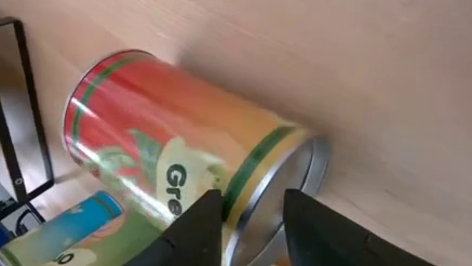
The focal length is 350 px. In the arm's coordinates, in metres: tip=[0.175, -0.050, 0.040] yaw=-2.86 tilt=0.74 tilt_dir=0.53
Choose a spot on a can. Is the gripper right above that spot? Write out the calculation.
Can: pixel (169, 137)
Going straight down, the gripper lands at: (260, 205)
Gap right in the picture ≈ -0.039 m
Gap up in the picture ≈ 0.010 m
Picture right, in the arm's axes = (cos(yaw), sin(yaw)) = (cos(-2.86), sin(-2.86)) = (-0.961, -0.278)
Picture up, in the arm's axes = (-sin(yaw), cos(yaw)) = (0.278, -0.961)
Move = gap right × picture right + gap up × picture up = -0.039 × (-0.961, -0.278) + 0.010 × (0.278, -0.961) = (0.040, 0.001) m
Goal = tip + move = (0.175, -0.050) + (0.040, 0.001) = (0.215, -0.049) m
Length of the move = √(0.040² + 0.001²) = 0.040 m
Lined up (within 0.02 m)? 0.040 ≥ 0.02, so no
